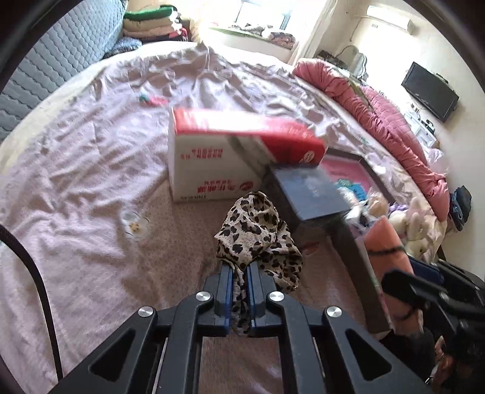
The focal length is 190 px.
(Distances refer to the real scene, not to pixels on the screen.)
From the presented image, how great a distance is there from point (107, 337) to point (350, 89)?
130.6 centimetres

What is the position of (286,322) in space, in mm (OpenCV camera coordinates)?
(18, 44, 63)

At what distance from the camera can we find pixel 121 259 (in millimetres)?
136

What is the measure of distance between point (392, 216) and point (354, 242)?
0.149m

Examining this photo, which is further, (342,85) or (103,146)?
(342,85)

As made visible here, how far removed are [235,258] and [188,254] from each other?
72mm

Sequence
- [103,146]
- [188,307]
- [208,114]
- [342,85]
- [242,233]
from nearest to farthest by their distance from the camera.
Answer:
[188,307] < [242,233] < [208,114] < [103,146] < [342,85]

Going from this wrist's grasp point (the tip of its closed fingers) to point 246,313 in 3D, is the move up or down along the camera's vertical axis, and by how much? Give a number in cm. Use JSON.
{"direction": "down", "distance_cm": 2.7}

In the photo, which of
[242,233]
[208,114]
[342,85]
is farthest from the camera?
[342,85]

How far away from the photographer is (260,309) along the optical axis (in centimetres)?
7.4

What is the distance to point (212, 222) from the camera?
0.632ft

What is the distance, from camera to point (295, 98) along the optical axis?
53.9cm

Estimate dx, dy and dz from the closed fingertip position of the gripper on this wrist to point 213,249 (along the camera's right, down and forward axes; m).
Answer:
(-0.026, 0.001, 0.045)

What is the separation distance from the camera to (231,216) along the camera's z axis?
0.130 meters

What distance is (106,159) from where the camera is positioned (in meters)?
0.190

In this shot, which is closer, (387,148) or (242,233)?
(242,233)

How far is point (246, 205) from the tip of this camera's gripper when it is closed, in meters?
0.040

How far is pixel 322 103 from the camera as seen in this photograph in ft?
1.989

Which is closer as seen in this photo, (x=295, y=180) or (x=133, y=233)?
(x=133, y=233)

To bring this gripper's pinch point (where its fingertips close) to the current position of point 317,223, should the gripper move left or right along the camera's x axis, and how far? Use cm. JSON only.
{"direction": "right", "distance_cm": 7.4}

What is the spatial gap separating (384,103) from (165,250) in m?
1.351

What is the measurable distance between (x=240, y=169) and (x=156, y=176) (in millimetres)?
103

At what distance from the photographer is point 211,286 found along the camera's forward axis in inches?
3.56

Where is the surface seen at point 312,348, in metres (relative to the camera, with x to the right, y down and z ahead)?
(0.025, 0.048, 0.048)

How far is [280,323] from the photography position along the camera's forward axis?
0.066 metres

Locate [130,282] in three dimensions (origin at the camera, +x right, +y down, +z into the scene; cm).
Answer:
(-9.2, 5.9, 12.8)
